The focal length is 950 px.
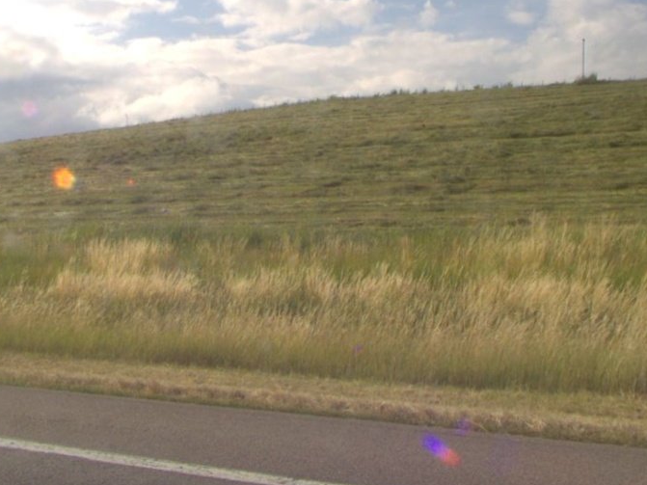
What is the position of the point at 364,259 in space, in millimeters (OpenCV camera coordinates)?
(915, 385, 21991)

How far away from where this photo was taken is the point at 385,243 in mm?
26480

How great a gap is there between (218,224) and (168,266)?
1057 cm

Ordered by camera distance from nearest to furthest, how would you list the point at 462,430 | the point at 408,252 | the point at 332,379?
the point at 462,430 → the point at 332,379 → the point at 408,252

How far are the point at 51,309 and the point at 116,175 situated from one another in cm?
3711

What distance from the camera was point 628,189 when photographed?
33.6m

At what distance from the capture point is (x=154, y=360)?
14.5m

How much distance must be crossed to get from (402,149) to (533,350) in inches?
1553

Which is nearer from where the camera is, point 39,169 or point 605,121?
point 605,121

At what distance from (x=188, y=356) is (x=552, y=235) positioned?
1263 centimetres

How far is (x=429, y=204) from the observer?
34.3m

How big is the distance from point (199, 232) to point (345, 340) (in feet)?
59.4

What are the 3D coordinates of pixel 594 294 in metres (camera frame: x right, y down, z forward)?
(5.15, 0.96, 18.74)

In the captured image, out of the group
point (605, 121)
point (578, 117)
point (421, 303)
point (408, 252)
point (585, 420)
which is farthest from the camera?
point (578, 117)

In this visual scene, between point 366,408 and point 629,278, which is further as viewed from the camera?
point 629,278

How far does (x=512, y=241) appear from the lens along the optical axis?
2324 cm

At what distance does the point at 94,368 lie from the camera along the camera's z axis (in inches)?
535

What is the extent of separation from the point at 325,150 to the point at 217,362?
135ft

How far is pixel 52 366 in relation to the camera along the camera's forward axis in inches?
549

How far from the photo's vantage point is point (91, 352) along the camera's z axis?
15.2 metres

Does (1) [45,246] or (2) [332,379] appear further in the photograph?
(1) [45,246]

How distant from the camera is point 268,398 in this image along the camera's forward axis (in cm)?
1070

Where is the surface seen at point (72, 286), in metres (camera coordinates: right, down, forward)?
(-5.97, 1.02, 22.00)
